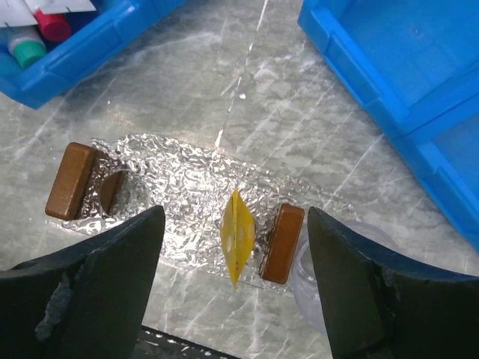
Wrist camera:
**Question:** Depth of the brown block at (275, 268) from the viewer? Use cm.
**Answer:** about 21.7 centimetres

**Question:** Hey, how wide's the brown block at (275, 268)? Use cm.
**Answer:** about 2.0 centimetres

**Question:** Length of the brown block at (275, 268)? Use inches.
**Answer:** about 2.2 inches

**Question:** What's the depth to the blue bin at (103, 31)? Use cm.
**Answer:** about 26.4 centimetres

